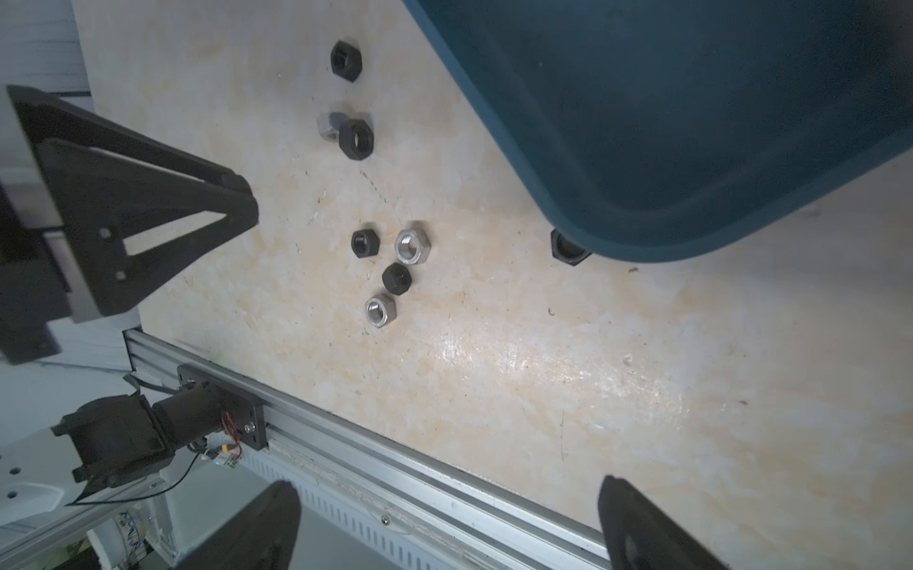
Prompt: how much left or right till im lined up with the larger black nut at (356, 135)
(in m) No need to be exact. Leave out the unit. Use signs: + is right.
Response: -0.07

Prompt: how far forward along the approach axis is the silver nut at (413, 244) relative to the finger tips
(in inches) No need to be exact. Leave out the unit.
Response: 7

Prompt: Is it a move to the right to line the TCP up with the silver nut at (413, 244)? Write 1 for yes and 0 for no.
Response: 0

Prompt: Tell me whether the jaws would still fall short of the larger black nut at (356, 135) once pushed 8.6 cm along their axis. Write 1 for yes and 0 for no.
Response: 1

